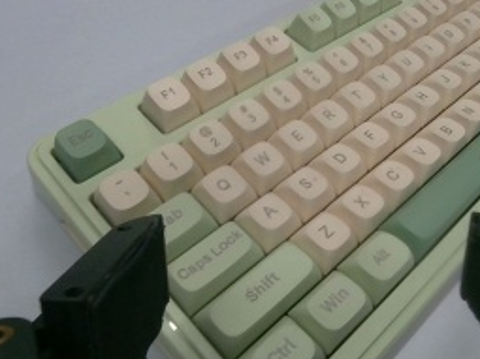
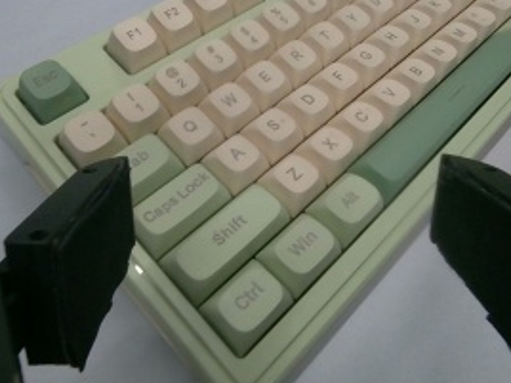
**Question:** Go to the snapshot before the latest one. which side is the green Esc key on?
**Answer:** left

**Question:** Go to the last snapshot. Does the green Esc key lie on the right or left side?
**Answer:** left

